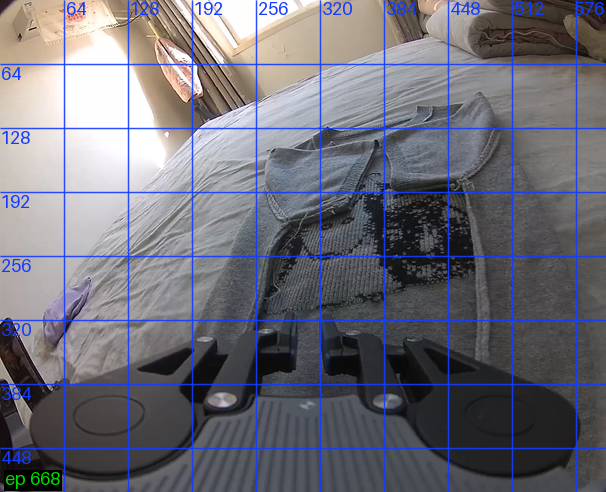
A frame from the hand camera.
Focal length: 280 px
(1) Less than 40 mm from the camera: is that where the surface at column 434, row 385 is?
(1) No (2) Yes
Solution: (1)
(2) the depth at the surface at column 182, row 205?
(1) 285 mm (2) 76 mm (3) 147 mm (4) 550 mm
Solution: (4)
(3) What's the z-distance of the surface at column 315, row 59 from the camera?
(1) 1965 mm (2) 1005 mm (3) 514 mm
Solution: (1)
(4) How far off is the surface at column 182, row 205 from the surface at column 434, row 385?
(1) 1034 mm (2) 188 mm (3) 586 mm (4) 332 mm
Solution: (3)
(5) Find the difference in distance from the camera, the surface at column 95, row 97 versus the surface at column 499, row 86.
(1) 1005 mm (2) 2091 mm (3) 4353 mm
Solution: (1)
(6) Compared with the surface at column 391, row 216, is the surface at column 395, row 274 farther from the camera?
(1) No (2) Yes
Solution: (1)
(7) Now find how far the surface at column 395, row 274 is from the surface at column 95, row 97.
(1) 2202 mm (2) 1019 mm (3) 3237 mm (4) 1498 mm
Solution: (1)
